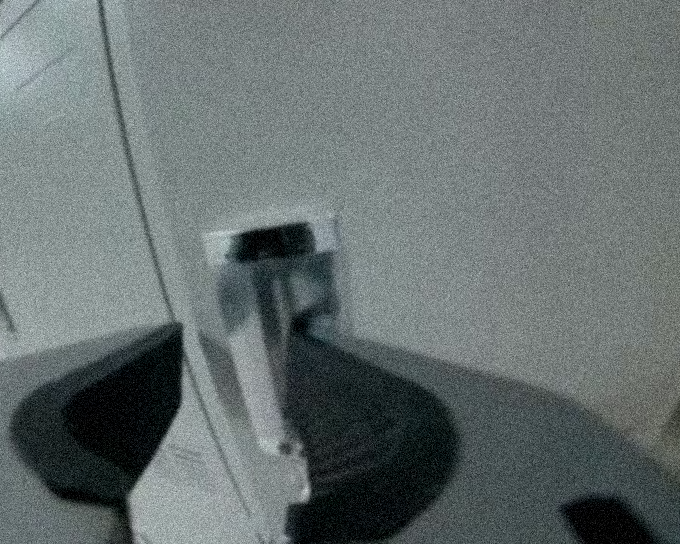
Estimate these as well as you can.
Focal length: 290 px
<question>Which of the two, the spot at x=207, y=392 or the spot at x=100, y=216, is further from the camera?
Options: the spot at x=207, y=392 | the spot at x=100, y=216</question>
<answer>the spot at x=207, y=392</answer>
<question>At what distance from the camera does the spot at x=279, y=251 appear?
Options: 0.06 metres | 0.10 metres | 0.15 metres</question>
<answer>0.10 metres</answer>
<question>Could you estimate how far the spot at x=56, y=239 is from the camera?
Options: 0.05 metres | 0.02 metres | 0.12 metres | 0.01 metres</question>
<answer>0.12 metres</answer>
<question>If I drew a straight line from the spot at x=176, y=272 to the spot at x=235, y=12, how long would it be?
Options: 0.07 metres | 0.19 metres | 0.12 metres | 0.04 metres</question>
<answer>0.12 metres</answer>
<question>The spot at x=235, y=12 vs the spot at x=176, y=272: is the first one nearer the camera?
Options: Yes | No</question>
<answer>Yes</answer>
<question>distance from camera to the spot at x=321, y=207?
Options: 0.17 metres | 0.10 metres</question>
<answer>0.10 metres</answer>
